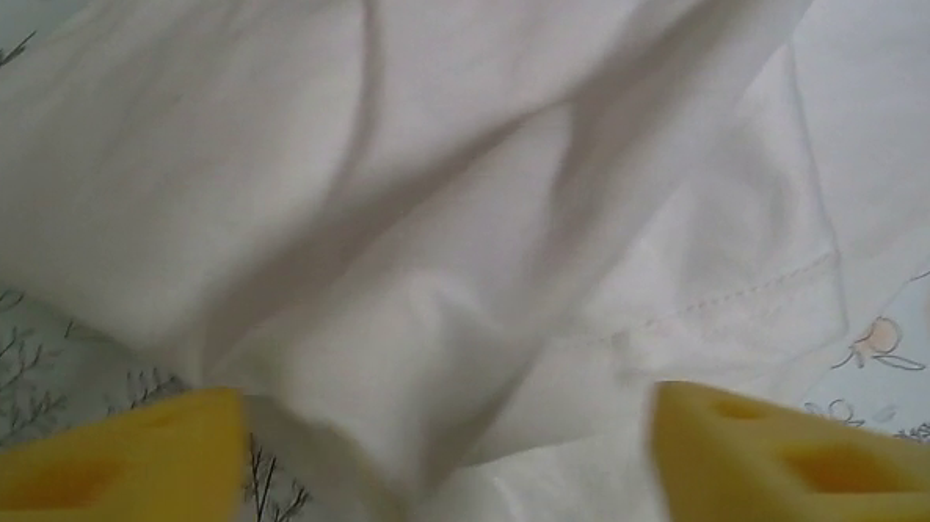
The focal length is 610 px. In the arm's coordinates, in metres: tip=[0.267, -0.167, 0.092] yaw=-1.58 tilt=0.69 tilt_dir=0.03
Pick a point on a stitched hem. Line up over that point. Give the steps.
Stitched hem: at (726, 300)
Going straight down, the gripper lands at: (452, 379)
Gap right in the picture ≈ 0.073 m
Gap up in the picture ≈ 0.020 m
Picture right, in the arm's axes = (cos(yaw), sin(yaw)) = (cos(-1.58), sin(-1.58)) = (-0.009, -1.000)
Picture up, in the arm's axes = (-sin(yaw), cos(yaw)) = (1.000, -0.009)
Move = gap right × picture right + gap up × picture up = 0.073 × (-0.009, -1.000) + 0.020 × (1.000, -0.009) = (0.019, -0.073) m
New position = tip + move = (0.267, -0.167) + (0.019, -0.073) = (0.286, -0.240) m
Distance to move = √(0.019² + (-0.073)²) = 0.075 m
Lined up before the move (within 0.02 m)? 0.075 ≥ 0.02, so no
